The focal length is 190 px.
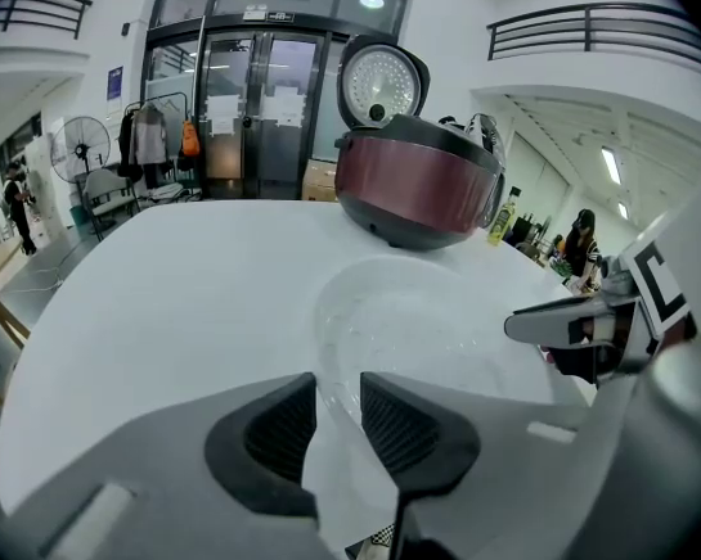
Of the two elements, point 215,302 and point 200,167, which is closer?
point 215,302

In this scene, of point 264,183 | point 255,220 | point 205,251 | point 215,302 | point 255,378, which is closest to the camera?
point 255,378

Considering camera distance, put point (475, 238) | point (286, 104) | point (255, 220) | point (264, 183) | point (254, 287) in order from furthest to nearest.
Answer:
1. point (264, 183)
2. point (286, 104)
3. point (475, 238)
4. point (255, 220)
5. point (254, 287)

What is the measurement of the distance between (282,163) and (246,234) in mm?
2746

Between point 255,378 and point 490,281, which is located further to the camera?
point 490,281

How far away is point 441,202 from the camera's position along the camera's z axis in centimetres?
25.6

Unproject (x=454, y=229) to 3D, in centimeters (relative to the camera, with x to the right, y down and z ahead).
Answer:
(16.4, -7.9, 28.2)

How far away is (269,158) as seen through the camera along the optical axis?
2319 mm

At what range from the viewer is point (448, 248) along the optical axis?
452mm

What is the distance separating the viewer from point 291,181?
8.534ft

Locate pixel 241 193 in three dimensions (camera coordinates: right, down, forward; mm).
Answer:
(-1628, -1318, 2511)

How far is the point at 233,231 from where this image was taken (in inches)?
11.96

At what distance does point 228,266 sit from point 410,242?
29.5 cm

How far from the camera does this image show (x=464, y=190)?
244 millimetres

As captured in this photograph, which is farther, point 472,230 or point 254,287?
point 472,230

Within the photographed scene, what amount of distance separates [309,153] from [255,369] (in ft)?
9.657

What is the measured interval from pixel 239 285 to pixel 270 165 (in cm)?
289.7

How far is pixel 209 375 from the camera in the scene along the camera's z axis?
0.129 m

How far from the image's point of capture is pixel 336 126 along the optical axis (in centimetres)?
226.0

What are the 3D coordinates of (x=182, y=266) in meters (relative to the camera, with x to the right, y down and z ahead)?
(-0.228, -0.018, 0.210)

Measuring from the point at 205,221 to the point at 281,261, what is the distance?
8.37 inches

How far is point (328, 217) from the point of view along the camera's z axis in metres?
0.433

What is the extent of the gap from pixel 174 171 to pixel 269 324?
3.533 meters
